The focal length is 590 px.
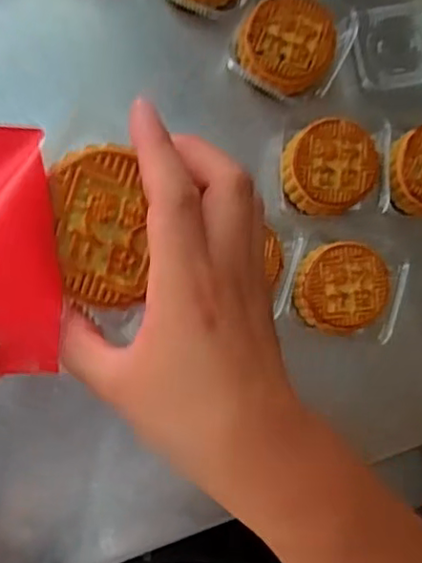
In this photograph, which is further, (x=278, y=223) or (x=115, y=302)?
(x=278, y=223)

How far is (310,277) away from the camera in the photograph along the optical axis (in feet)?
1.479

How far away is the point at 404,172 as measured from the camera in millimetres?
470

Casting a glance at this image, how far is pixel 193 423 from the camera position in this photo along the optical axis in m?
0.216

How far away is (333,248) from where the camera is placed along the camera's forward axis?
457mm

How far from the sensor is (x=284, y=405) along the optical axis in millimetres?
232

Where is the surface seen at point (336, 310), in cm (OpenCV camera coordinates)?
(9.3, 2.3, 45.1)

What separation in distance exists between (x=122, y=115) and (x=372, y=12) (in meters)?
0.211

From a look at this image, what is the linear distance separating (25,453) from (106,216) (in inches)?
10.78

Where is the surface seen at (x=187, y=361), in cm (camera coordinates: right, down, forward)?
(-0.9, 2.9, 21.5)

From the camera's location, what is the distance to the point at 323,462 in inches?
9.04

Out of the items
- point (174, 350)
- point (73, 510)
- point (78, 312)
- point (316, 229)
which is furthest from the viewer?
point (316, 229)

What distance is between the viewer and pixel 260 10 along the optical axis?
45.9 cm

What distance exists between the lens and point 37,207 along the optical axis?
23.3 centimetres

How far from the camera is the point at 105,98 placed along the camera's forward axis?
46.3 centimetres

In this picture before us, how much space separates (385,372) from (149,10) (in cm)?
33.7

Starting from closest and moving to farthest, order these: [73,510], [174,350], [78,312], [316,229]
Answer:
[174,350], [78,312], [73,510], [316,229]

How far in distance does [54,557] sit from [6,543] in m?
0.047

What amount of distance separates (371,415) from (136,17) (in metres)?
0.360

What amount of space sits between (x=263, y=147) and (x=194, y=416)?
304 mm

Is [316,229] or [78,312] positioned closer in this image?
[78,312]

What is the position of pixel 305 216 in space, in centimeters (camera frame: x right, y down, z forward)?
(7.3, -5.1, 48.5)

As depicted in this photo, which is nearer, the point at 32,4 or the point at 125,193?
the point at 125,193
